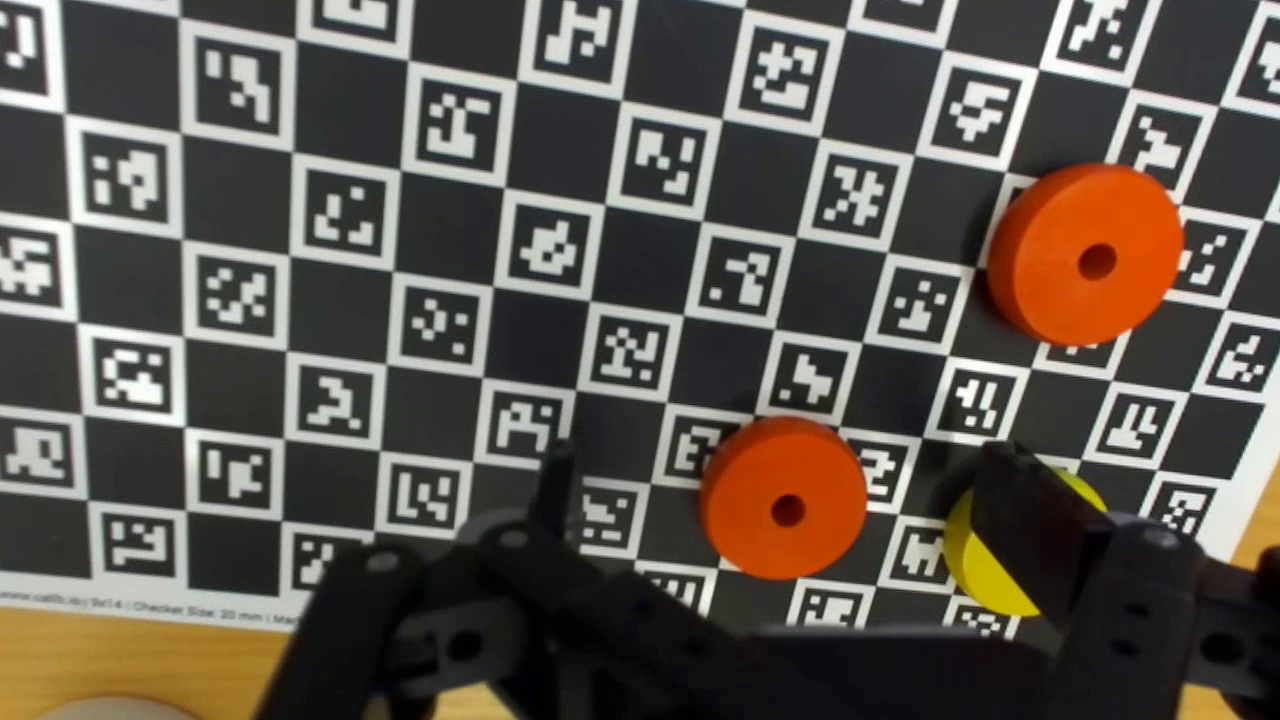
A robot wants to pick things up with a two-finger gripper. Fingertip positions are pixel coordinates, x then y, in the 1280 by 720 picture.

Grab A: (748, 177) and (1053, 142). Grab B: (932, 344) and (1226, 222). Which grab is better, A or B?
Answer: B

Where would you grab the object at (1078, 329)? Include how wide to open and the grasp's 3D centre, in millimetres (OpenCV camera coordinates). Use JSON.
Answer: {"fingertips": [[1014, 382], [1132, 108]], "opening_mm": 59, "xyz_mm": [90, -24, 154]}

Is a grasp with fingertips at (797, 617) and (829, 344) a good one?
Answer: Yes

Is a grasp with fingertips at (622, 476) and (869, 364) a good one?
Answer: No

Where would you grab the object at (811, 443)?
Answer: [[662, 545], [897, 430]]

